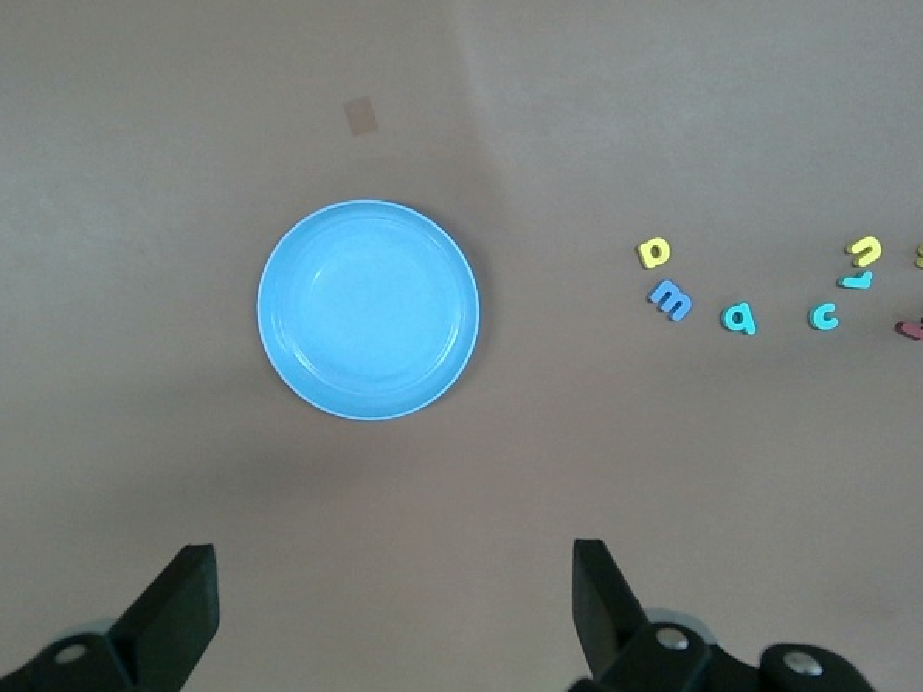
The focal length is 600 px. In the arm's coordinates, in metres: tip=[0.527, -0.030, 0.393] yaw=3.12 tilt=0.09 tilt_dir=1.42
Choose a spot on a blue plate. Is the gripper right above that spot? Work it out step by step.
Blue plate: pixel (366, 287)
Where the gripper would land: (429, 319)
Gap right in the image ≈ -0.057 m
Gap up in the image ≈ 0.031 m
Image right, in the arm's axes = (cos(yaw), sin(yaw)) = (cos(3.12), sin(3.12)) = (-1.000, 0.022)
Image up, in the arm's axes = (-sin(yaw), cos(yaw)) = (-0.022, -1.000)
Move = gap right × image right + gap up × image up = -0.057 × (-1.000, 0.022) + 0.031 × (-0.022, -1.000) = (0.056, -0.032) m
Target = tip + move = (0.527, -0.030) + (0.056, -0.032) = (0.583, -0.062) m
Length of the move = √(0.056² + (-0.032)²) = 0.064 m
Lined up (within 0.02 m)? 0.064 ≥ 0.02, so no
